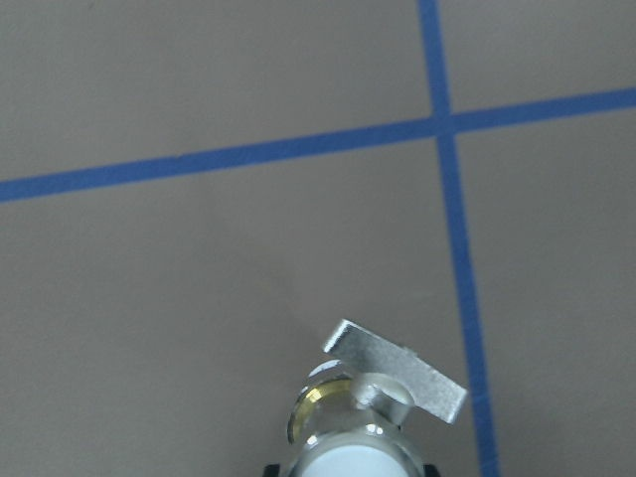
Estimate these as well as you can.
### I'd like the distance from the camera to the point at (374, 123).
around 9.3 inches

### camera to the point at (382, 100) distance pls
around 9.3 inches

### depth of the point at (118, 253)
around 9.2 inches

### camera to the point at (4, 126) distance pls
around 9.1 inches

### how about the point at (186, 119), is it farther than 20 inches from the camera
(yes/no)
no

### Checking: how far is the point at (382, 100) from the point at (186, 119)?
around 3.9 inches

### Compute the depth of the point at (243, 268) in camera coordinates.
around 9.3 inches

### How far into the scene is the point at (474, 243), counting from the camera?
around 9.4 inches

